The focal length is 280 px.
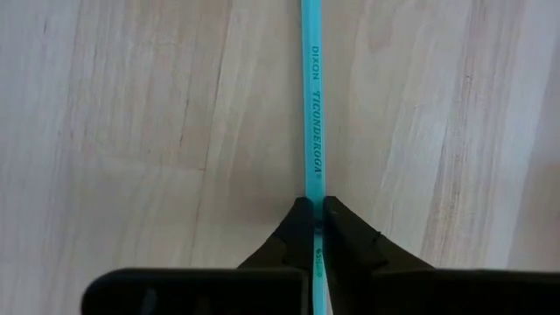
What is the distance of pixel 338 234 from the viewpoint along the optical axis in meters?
0.069

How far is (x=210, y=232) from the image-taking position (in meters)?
0.077

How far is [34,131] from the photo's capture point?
65mm

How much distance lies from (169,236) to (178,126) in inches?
1.16

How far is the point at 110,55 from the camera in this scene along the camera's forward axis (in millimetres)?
65

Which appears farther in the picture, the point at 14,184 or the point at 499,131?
the point at 499,131

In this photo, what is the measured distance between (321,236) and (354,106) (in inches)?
1.51

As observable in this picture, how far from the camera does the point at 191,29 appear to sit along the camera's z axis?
0.067 meters

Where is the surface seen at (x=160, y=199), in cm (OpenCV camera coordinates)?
(-3.1, 1.0, 7.3)

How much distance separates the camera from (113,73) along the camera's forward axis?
0.066m

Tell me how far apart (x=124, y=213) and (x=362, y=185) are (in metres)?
0.064

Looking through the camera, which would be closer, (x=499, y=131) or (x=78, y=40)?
(x=78, y=40)

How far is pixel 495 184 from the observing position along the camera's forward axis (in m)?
0.089

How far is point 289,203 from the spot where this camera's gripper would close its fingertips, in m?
0.032

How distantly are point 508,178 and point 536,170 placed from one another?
0.011 meters

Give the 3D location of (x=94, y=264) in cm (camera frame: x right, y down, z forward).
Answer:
(-4.9, 2.7, 7.2)

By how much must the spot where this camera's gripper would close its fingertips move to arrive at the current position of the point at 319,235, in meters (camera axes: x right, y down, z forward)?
(0.001, 0.003, -0.027)

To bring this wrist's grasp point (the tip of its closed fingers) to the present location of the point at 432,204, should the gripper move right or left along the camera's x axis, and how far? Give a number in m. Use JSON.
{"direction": "right", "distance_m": 0.036}

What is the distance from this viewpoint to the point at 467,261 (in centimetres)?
9.3

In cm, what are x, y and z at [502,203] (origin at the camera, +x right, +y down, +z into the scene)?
(7.2, 1.4, 9.1)

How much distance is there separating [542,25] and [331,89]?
67 millimetres

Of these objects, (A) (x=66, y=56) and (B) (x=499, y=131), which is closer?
(A) (x=66, y=56)

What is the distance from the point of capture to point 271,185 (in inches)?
3.03

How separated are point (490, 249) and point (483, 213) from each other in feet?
0.046
